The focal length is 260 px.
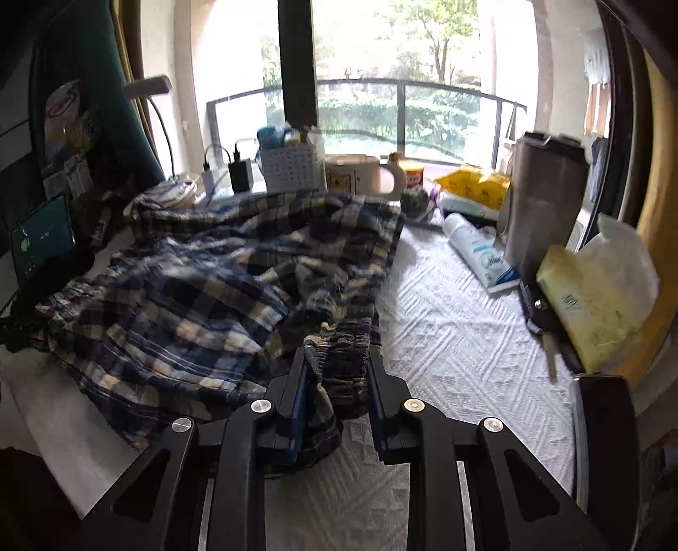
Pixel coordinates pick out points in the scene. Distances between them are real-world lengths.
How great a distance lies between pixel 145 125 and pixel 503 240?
77.8 centimetres

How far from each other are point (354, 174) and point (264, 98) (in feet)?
5.977

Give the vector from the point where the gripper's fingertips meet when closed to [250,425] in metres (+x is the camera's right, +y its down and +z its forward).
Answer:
(-0.027, 0.004, -0.061)

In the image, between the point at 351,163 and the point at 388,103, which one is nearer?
the point at 351,163

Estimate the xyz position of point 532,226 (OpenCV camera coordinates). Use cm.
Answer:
(19.8, -6.4, 20.5)

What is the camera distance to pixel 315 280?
22.3 centimetres

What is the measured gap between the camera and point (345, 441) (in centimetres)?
14.2

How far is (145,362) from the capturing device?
0.154m

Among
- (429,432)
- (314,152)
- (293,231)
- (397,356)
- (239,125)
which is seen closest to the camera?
(429,432)

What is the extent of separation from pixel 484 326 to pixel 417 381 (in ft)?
0.279

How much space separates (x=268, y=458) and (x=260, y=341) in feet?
0.411

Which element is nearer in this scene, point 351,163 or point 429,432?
point 429,432

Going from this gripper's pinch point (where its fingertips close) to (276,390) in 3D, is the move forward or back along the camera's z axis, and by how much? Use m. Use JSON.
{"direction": "back", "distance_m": 0.043}

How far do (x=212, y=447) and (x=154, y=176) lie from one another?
0.663 m

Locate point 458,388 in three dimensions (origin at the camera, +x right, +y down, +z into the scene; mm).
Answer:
(86, 70, 162)

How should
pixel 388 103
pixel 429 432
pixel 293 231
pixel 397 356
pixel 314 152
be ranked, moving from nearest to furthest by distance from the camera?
pixel 429 432 < pixel 397 356 < pixel 293 231 < pixel 314 152 < pixel 388 103

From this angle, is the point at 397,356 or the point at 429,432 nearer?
the point at 429,432

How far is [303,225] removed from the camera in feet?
0.984

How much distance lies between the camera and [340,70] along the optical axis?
4.577ft

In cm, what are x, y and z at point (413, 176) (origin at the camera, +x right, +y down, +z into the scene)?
(12.8, -19.0, 39.6)

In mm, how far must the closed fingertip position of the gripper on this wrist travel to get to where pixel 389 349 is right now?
79

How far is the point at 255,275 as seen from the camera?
242 millimetres

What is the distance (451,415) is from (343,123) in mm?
1994

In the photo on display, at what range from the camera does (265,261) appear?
0.857 ft

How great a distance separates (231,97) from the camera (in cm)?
152.3

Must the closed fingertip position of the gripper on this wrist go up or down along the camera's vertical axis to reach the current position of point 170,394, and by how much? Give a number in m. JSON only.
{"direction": "down", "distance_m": 0.034}

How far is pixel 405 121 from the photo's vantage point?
156.9 centimetres
